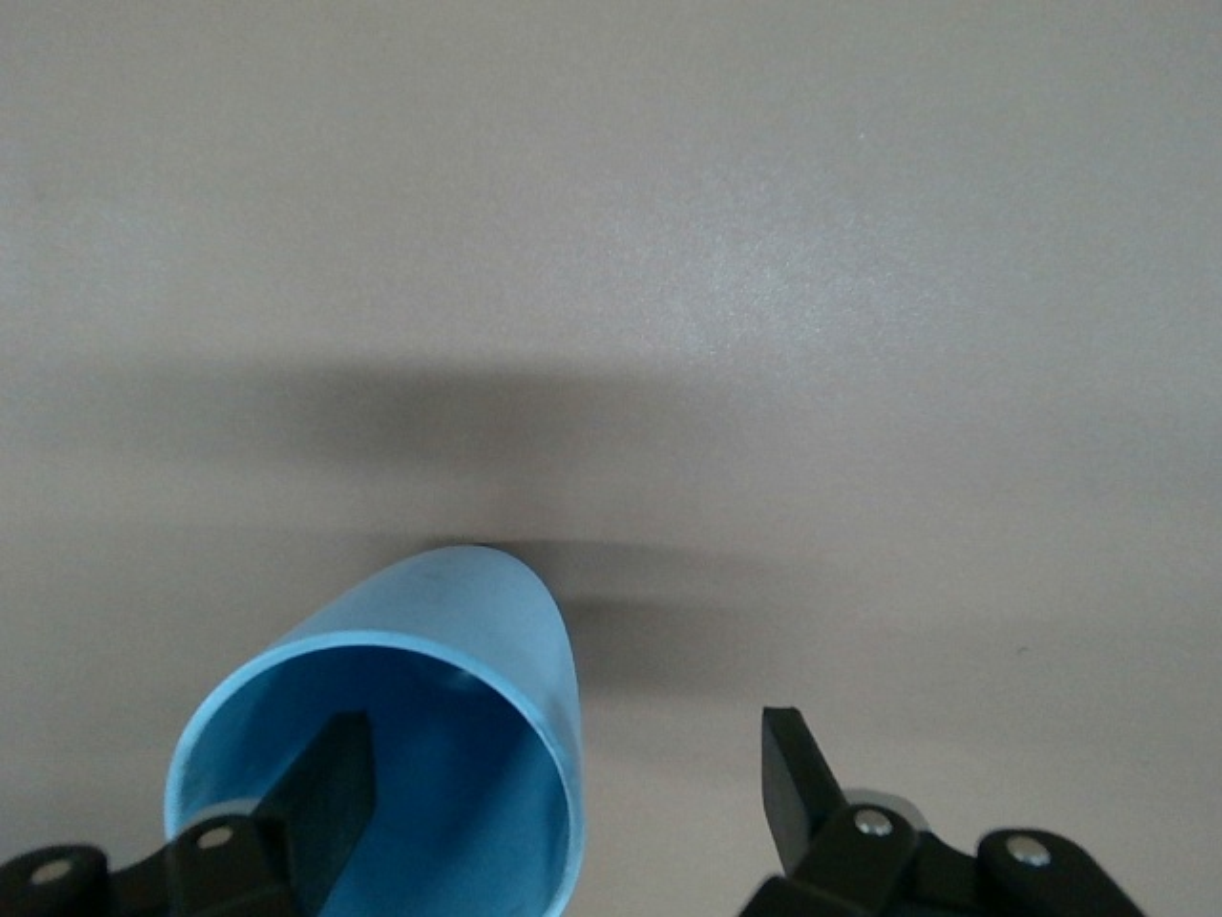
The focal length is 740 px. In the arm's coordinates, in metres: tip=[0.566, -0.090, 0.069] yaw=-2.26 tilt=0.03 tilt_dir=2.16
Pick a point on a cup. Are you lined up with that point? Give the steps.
Cup: at (468, 650)
Spot straight below the gripper: (567, 730)
Error right in the image ≈ -0.016 m
Error up in the image ≈ 0.030 m
Image right, in the arm's axes = (cos(yaw), sin(yaw)) = (cos(-2.26), sin(-2.26)) = (-0.636, -0.772)
Image up, in the arm's axes = (-sin(yaw), cos(yaw)) = (0.772, -0.636)
Move = error right * image right + error up * image up = -0.016 * (-0.636, -0.772) + 0.030 * (0.772, -0.636) = (0.033, -0.007) m
New position = tip + move = (0.566, -0.090) + (0.033, -0.007) = (0.599, -0.097) m
Length of the move = sqrt(0.033^2 + (-0.007)^2) = 0.034 m
Lined up (within 0.02 m)? 0.034 >= 0.02, so no
